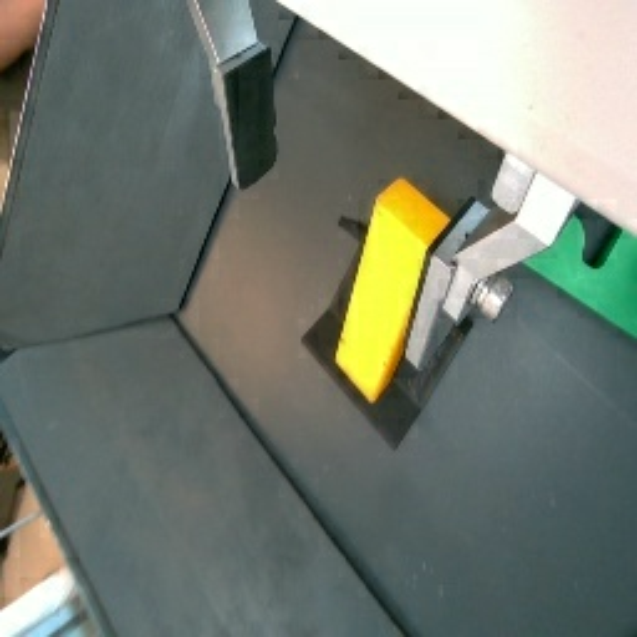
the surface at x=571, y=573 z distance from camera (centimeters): 31.9
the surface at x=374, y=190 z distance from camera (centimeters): 38.2
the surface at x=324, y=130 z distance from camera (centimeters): 40.3
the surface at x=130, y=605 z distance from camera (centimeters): 38.4
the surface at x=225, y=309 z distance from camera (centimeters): 47.7
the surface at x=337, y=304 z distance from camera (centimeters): 40.0
